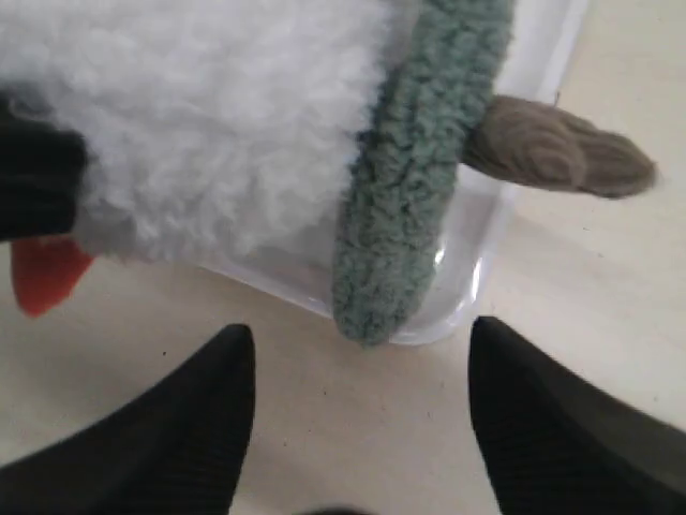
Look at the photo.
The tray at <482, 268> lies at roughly 23.7cm from the camera.
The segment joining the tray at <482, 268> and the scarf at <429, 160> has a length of 13.9cm.
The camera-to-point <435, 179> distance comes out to 11.2cm.
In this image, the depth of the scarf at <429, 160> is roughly 10.9cm.
